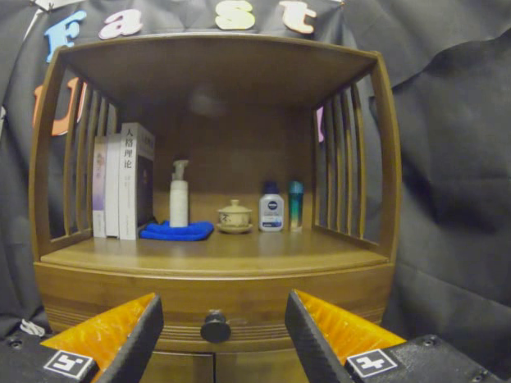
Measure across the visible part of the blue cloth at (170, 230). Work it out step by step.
Real size ≈ 14.5 cm
Opposite edges: (143, 230), (212, 231)
Size in the image = √((212 - 143)² + (231 - 230)²) = 69 px
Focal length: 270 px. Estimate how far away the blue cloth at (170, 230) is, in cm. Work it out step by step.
Distance from the camera = focal length · real size / size in the image = 270 · 14.5 / 69 = 56.7 cm
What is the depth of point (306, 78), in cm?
46.6
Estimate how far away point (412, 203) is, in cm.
79.4
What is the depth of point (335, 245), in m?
0.466
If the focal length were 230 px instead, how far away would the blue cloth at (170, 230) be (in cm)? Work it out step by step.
Distance from the camera = focal length · real size / size in the image = 230 · 14.5 / 69 = 48.3 cm
